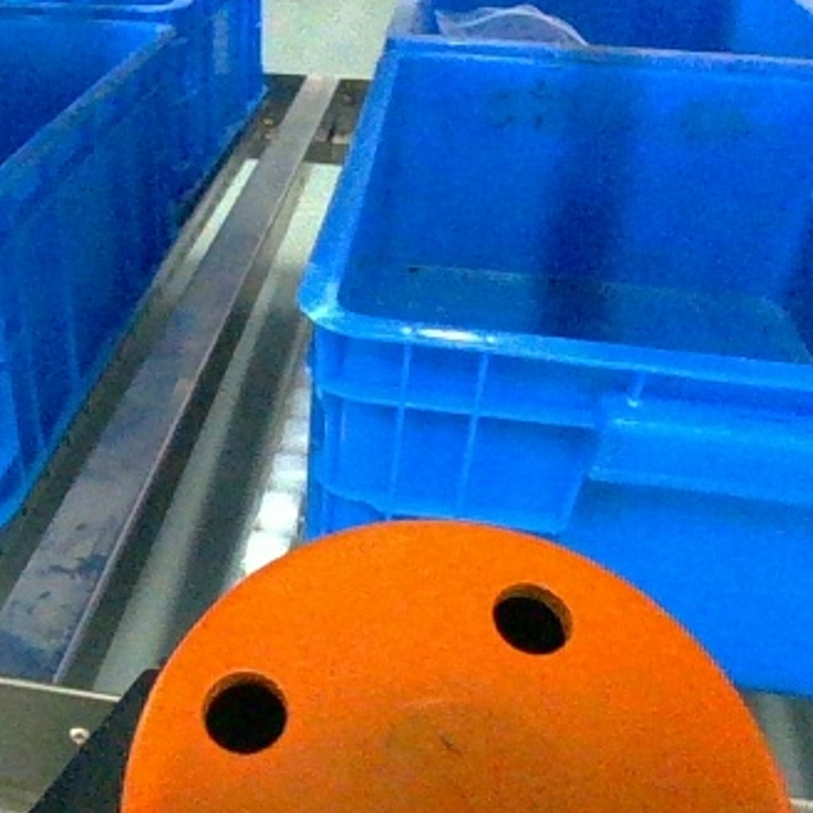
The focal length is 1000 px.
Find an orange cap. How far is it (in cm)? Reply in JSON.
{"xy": [454, 799], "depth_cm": 6.5}
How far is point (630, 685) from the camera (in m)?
0.067
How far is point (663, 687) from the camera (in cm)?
6.8
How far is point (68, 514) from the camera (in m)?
0.476
